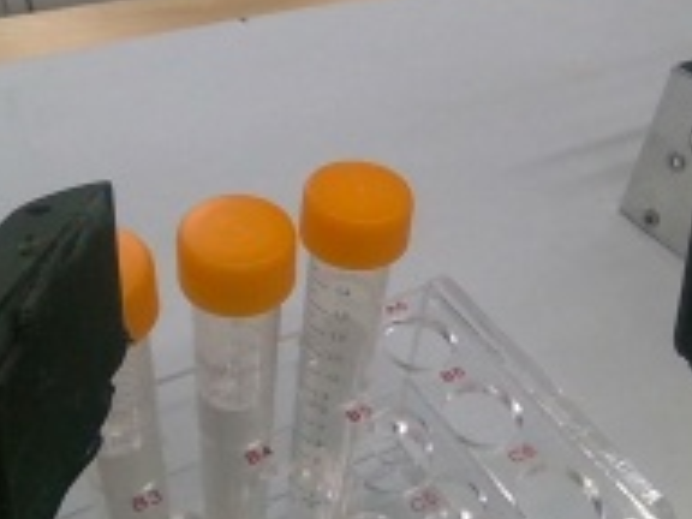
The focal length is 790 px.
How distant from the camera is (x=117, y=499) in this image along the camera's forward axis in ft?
0.49

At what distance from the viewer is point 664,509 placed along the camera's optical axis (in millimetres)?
158

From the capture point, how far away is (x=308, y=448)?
16.5cm

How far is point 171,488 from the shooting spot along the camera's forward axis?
0.507 ft

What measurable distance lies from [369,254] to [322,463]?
48 mm

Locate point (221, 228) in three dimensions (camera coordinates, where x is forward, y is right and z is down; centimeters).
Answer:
(13.4, -2.1, -0.5)

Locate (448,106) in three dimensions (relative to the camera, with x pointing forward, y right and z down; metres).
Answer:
(0.416, 0.054, -0.082)

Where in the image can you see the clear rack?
[495,491]

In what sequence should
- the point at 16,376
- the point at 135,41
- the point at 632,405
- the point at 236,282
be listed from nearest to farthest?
1. the point at 16,376
2. the point at 236,282
3. the point at 632,405
4. the point at 135,41

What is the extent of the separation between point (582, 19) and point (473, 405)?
41.3 centimetres

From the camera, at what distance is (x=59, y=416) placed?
7.6 cm

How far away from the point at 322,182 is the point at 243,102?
267 mm

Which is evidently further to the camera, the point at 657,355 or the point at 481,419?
the point at 657,355

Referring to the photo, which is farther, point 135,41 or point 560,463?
point 135,41

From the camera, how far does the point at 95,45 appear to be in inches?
17.08

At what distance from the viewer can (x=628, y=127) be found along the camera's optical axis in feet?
1.36

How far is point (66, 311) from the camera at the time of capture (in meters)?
0.08

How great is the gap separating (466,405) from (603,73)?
13.38 inches
